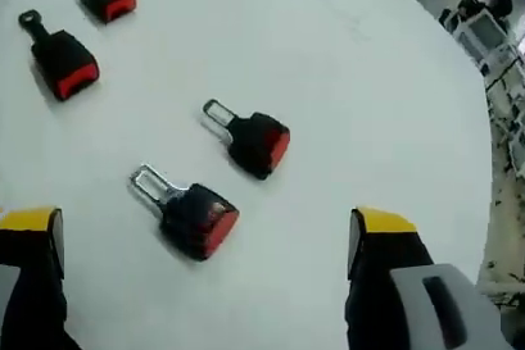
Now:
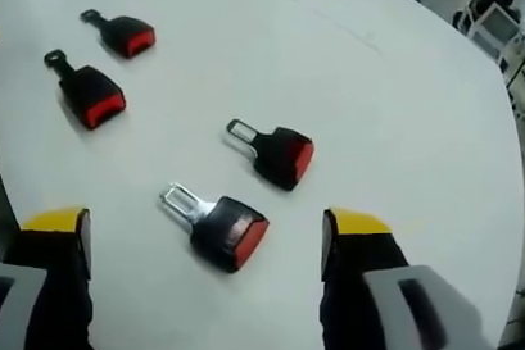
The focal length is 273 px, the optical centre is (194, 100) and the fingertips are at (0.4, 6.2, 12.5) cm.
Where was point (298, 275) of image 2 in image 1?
[268, 265]
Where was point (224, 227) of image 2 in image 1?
[195, 215]
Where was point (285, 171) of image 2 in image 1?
[260, 159]
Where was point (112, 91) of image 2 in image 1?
[86, 60]
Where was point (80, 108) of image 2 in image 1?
[51, 77]
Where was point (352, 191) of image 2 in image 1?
[324, 183]
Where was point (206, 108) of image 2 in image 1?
[182, 85]
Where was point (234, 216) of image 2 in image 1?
[205, 205]
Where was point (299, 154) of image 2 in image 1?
[275, 143]
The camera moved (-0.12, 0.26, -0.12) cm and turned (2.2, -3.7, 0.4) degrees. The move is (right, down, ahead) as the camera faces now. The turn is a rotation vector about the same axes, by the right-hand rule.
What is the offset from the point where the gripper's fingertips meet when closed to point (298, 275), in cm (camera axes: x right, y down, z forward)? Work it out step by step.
Match in image 1: (268, 265)
Lens distortion: too large to triangulate
Estimated depth ≈ 18.9 cm
Right of the camera ≈ 9.0 cm
Down from the camera ≈ 15.2 cm
From the fingertips = (right, down, depth) - fingertips = (9.0, 15.2, 18.9) - (0.4, 6.2, 12.5) = (8.6, 9.0, 6.4) cm
Between the fingers? no
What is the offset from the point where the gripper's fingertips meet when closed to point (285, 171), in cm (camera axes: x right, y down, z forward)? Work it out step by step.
Match in image 1: (260, 159)
Lens distortion: small
Corrected for the turn = (260, 159) rotated by (-2.2, 3.7, -0.4) degrees = (280, 171)
Disparity in x = 280 - 285 = -5 px, too small to triangulate
Estimated depth ≈ 23.9 cm
Right of the camera ≈ 8.5 cm
Down from the camera ≈ 6.6 cm
From the fingertips = (right, down, depth) - fingertips = (8.5, 6.6, 23.9) - (0.4, 6.2, 12.5) = (8.1, 0.4, 11.4) cm
Between the fingers? no
